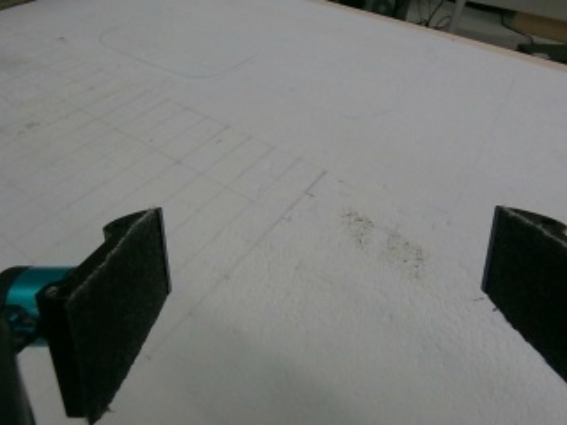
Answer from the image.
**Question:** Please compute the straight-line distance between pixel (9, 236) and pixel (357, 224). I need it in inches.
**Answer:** ~7.0 inches

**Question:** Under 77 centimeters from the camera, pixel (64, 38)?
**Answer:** yes

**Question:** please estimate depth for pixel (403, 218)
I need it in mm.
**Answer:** ~212 millimeters

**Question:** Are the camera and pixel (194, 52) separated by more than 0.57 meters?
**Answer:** no

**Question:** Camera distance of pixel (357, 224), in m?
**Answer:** ~0.208 meters

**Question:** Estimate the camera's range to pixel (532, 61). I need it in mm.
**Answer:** ~365 millimeters

